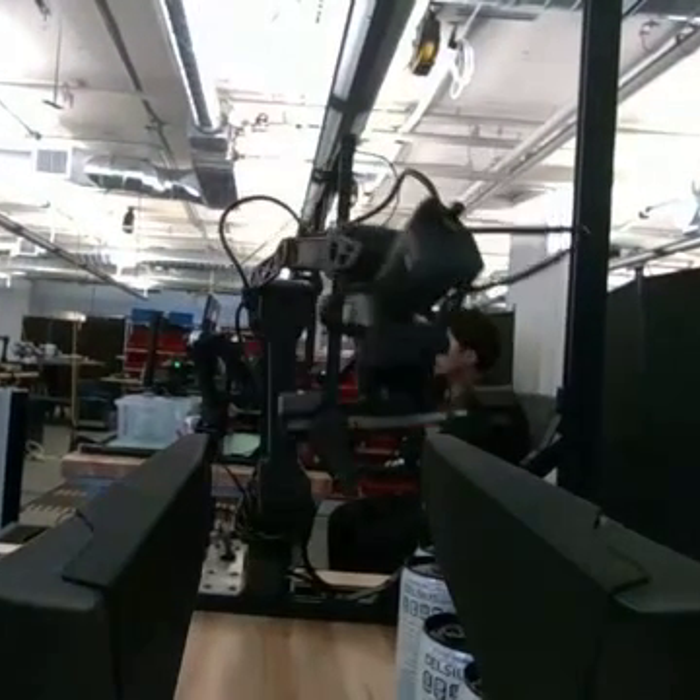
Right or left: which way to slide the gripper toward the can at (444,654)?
I'd say right.
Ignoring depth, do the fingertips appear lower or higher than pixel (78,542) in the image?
The fingertips are higher in the image.
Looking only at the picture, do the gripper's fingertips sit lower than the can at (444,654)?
No.
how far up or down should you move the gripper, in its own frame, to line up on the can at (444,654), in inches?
Move 8.1 inches down.
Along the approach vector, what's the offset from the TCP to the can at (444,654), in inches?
I'd say 6.3 inches.
